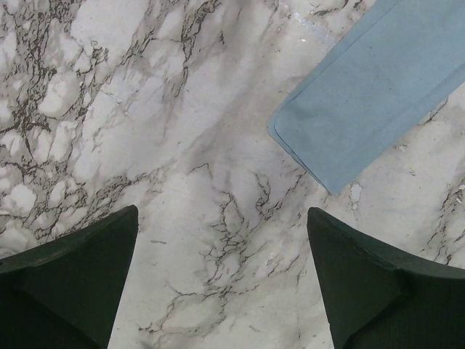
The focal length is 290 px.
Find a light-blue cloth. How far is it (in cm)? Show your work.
Position in the image: (397, 63)
Endpoints: (341, 41), (419, 119)
Size in the image = sqrt((419 - 341)**2 + (119 - 41)**2) = 110 px
Real size ~ 7.1 cm
Distance from the camera = focal length * real size / size in the image = 290 * 7.1 / 110 = 18.7 cm
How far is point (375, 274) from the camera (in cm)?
7.8
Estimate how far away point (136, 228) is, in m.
0.146
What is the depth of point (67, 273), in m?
0.086
